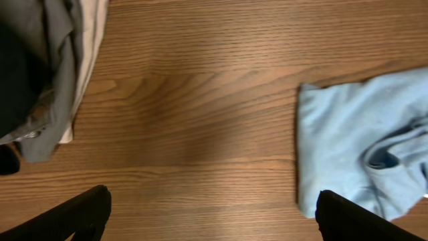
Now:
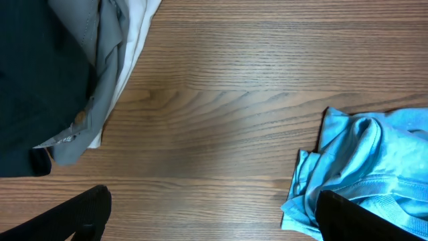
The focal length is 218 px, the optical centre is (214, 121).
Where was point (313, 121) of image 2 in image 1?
[286, 98]
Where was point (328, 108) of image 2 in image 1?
[301, 83]
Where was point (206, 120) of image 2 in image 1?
[177, 106]
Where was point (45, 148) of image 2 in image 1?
[11, 147]
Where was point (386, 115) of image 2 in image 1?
[361, 84]
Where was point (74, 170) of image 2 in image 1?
[51, 167]
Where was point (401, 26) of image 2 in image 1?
out of view
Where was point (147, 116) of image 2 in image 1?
[116, 107]
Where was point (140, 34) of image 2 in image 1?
[97, 22]
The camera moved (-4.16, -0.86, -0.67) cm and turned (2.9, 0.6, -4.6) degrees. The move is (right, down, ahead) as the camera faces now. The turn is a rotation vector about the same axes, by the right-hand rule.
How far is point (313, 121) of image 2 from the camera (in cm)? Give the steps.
In image 1: (286, 98)
Lens distortion: small
Without the rotation = (286, 98) rotated by (-2.9, -0.6, 4.6) degrees = (284, 115)
Shift in x = 284 - 313 = -29 px
Pixels from centre = 284 - 214 = 70 px
Depth = (focal length * move right - pixels from centre * move ahead) / shift = (218 * (-4.16) - 70 * (-0.67)) / (-29) = (-906.88 - (-46.9)) / (-29) = -859.98 / (-29) = 29.7 cm
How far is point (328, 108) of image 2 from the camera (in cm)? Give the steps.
In image 1: (301, 83)
Lens distortion: small
Without the rotation = (301, 83) rotated by (-2.9, -0.6, 4.6) degrees = (300, 101)
Shift in x = 300 - 328 = -28 px
Pixels from centre = 300 - 214 = 86 px
Depth = (focal length * move right - pixels from centre * move ahead) / shift = (218 * (-4.16) - 86 * (-0.67)) / (-28) = (-906.88 - (-57.62)) / (-28) = -849.26 / (-28) = 30.3 cm
